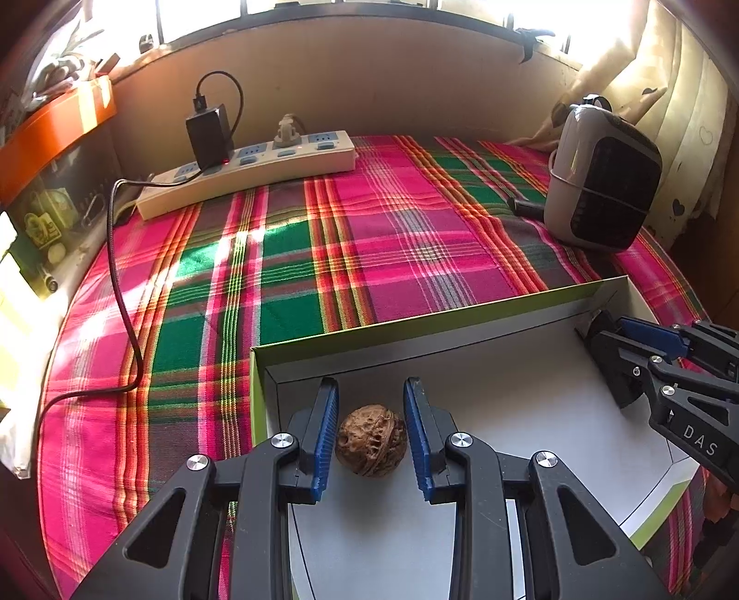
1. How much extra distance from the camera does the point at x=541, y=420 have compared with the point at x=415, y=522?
0.025 m
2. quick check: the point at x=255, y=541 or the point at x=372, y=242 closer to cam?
the point at x=255, y=541
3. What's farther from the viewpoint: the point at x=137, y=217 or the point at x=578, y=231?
the point at x=137, y=217
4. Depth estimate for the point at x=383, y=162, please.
0.289 m
